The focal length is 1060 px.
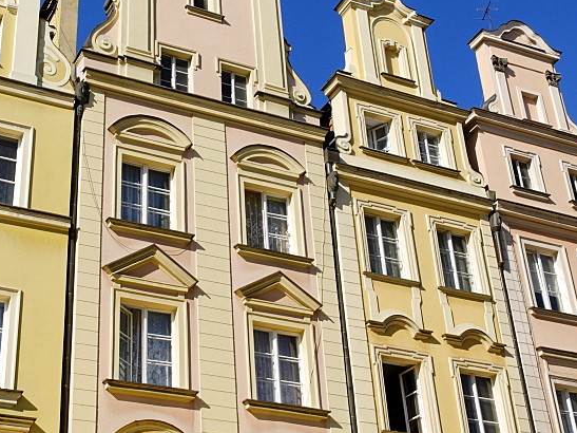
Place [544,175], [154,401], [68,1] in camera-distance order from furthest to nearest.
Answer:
[544,175]
[68,1]
[154,401]

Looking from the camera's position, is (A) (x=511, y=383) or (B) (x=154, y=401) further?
(A) (x=511, y=383)

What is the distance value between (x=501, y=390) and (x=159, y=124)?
10912 mm

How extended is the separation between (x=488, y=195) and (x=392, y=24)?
6359 millimetres

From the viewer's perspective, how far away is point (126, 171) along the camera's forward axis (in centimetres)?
2519

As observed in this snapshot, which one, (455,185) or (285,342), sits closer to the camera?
(285,342)

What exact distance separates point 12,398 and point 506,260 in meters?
14.8

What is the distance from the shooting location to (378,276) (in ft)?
88.7

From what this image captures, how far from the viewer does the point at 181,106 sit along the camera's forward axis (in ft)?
87.3

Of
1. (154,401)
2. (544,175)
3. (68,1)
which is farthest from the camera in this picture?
(544,175)

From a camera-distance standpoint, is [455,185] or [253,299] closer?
[253,299]

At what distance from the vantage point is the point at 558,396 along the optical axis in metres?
28.5

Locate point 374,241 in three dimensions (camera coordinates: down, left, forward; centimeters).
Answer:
(65, -227, 2810)

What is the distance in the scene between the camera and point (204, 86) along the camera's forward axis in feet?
90.4

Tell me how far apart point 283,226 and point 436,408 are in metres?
5.76

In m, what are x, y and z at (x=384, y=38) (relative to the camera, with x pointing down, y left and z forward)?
(-5.46, -2.95, 32.49)

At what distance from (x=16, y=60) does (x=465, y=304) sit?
13082mm

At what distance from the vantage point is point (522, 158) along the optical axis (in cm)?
3290

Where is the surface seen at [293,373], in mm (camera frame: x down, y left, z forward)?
(3609, -115, 24711)

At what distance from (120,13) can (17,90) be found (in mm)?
4266

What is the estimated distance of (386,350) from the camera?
26076 millimetres

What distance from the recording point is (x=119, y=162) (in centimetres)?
2491

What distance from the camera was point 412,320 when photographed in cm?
2689
